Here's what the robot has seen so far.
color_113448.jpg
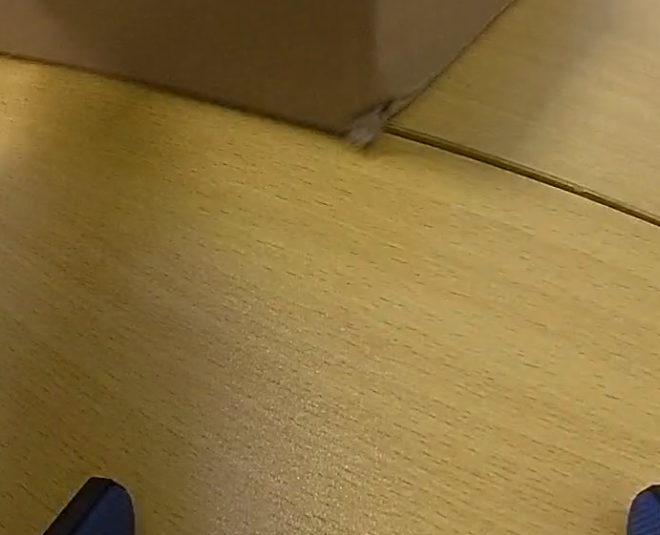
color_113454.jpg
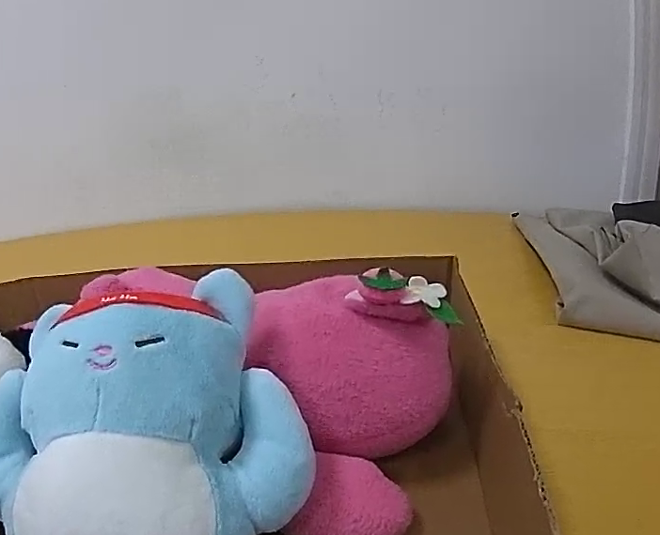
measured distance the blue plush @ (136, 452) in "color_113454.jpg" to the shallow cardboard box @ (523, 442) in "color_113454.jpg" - 191 millimeters
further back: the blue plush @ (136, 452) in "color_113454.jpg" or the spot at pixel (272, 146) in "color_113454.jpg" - the spot at pixel (272, 146) in "color_113454.jpg"
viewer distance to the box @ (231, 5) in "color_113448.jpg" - 163 millimeters
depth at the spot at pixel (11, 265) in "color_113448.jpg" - 169 millimeters
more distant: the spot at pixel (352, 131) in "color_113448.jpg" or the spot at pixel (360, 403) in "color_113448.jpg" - the spot at pixel (352, 131) in "color_113448.jpg"
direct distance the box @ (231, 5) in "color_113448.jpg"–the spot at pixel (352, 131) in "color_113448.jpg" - 56 millimeters
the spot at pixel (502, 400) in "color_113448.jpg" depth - 125 millimeters
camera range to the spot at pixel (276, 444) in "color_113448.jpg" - 124 millimeters
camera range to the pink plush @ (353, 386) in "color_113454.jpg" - 334 millimeters
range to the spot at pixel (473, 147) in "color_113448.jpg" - 181 millimeters
